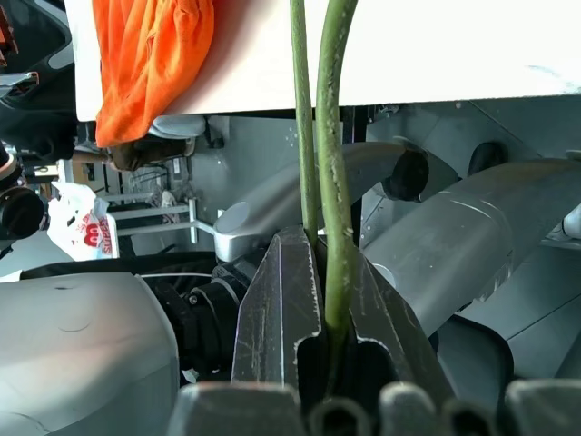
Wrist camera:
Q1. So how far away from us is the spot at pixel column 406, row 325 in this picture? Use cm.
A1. 6.1 cm.

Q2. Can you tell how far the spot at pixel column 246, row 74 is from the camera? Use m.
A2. 0.250 m.

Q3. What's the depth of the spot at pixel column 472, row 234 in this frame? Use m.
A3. 0.310 m.

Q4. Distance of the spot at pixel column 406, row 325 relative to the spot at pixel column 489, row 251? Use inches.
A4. 11.7 in.

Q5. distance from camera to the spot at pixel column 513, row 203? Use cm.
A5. 34.6 cm.

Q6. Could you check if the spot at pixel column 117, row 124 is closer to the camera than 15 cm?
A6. No.

